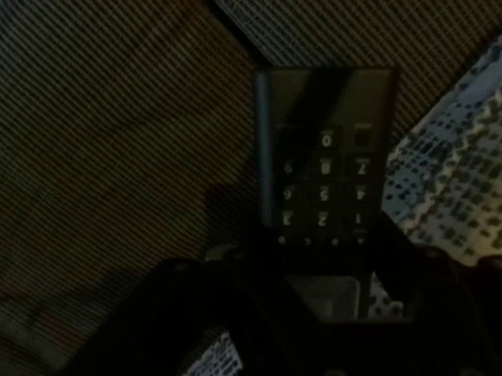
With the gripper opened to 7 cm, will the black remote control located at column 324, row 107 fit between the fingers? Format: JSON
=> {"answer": true}
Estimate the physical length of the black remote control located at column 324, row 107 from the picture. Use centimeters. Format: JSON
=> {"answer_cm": 6.5}
